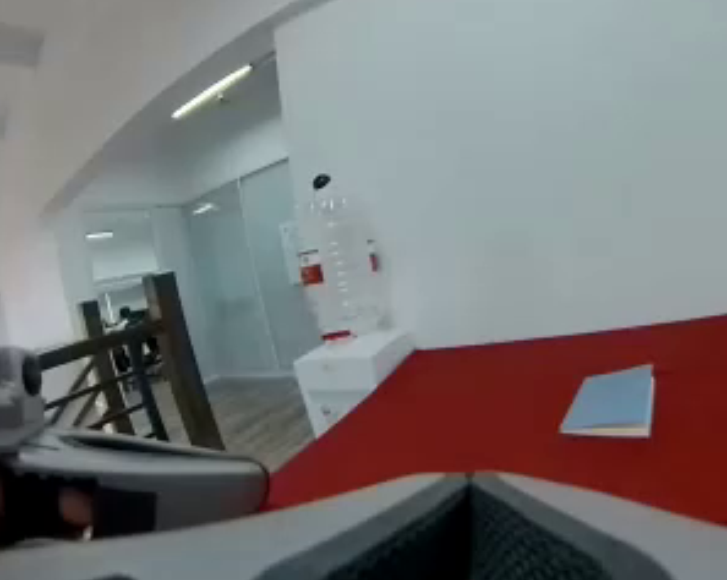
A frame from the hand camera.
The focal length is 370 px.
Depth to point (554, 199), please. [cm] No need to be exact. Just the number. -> 98
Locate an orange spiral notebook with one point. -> Not in frame
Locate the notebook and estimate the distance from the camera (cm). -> (615, 397), 55cm
